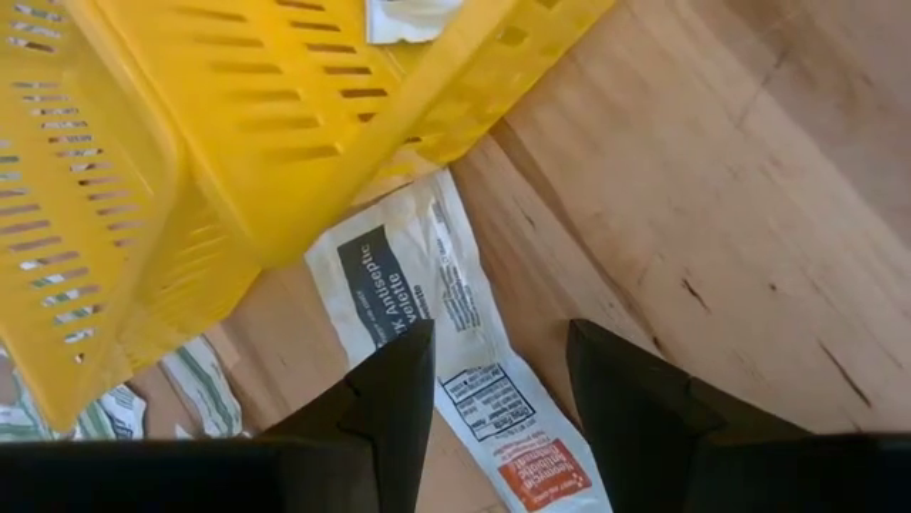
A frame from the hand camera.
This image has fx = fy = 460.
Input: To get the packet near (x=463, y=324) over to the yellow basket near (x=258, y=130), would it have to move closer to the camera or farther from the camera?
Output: closer
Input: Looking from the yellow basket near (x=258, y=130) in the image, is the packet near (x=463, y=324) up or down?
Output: down
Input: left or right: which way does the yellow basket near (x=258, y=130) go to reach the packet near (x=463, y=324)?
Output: right
